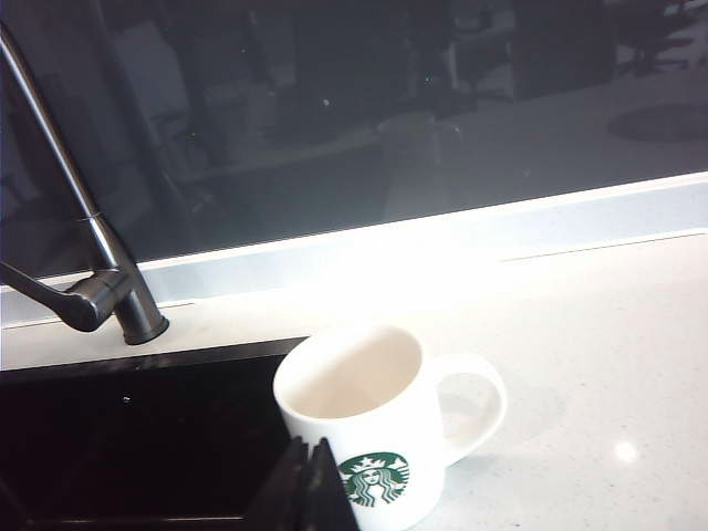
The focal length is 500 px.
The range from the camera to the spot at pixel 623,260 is 467 mm.
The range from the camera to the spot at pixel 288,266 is 554 mm.
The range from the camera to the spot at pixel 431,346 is 418 mm.
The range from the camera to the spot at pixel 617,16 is 416 mm.
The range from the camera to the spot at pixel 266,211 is 545 mm.
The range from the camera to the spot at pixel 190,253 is 584 mm.
